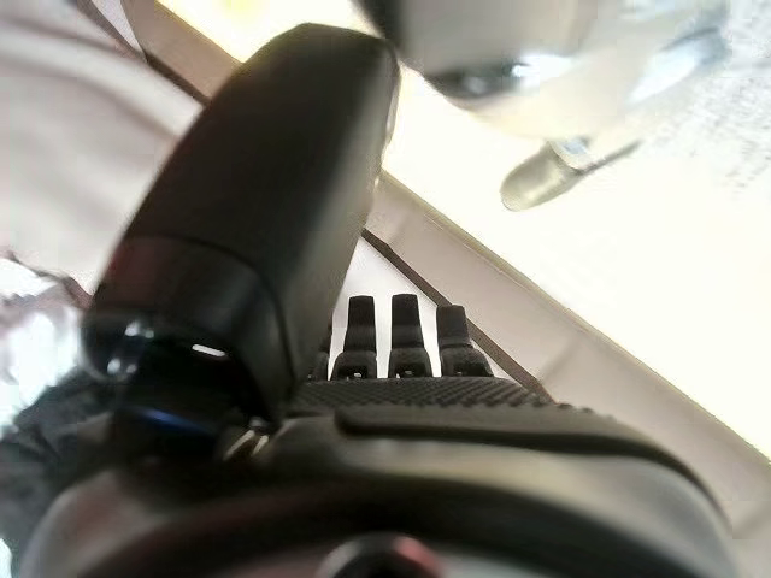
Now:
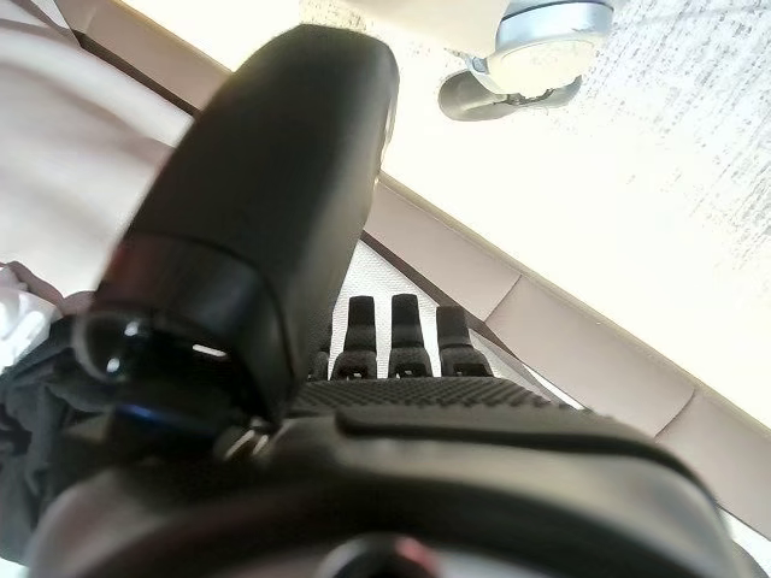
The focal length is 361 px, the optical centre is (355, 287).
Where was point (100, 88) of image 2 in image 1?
[164, 109]
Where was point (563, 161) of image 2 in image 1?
[624, 209]
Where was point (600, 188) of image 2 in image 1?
[664, 240]
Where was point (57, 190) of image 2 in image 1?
[111, 204]
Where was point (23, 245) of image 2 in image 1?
[72, 255]
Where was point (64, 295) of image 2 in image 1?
hidden
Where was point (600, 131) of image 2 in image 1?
[667, 181]
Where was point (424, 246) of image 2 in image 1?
[472, 287]
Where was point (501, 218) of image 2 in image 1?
[552, 262]
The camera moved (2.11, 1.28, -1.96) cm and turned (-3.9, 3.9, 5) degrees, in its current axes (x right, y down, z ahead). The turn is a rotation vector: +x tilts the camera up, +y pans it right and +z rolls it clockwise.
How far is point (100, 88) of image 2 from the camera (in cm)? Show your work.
Same point in image 1: (164, 109)
Lens distortion: small
Without the rotation = (164, 109) rotated by (3.9, -3.9, -5) degrees = (106, 89)
Disparity in x = 106 - 100 = 6 px, too small to triangulate
Estimated depth ≈ 47.3 cm
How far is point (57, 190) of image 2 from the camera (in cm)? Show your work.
Same point in image 1: (111, 204)
Lens distortion: small
Without the rotation = (111, 204) rotated by (3.9, -3.9, -5) degrees = (61, 197)
Disparity in y = 197 - 190 = 7 px, too small to triangulate
Estimated depth ≈ 40.2 cm
